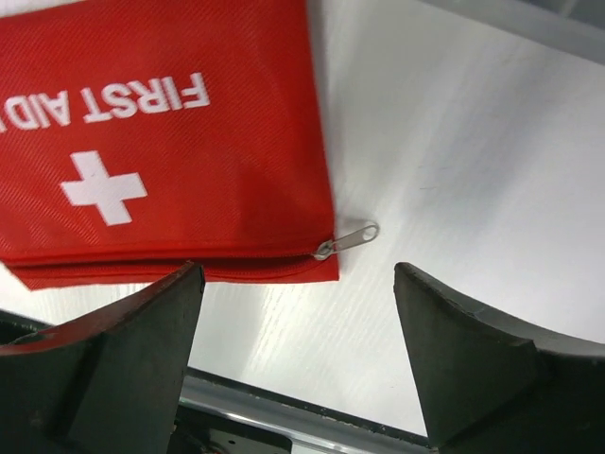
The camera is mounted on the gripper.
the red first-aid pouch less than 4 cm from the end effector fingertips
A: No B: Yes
A
